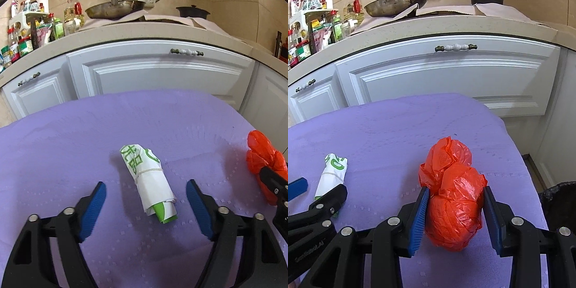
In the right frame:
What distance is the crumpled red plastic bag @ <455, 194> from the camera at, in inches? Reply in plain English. The camera is separated from the crumpled red plastic bag @ <455, 194> by 3.9 in.
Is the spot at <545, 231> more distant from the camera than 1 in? yes
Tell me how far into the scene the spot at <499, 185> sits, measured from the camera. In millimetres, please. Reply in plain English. The distance between the lens and the spot at <499, 185> is 142 mm.
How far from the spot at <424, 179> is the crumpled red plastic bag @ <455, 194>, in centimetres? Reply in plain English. The spot at <424, 179> lies at a distance from the crumpled red plastic bag @ <455, 194> of about 3.3 cm.
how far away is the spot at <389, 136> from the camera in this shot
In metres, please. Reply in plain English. The depth of the spot at <389, 136> is 0.226 m.
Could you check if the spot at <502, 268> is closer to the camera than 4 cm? no
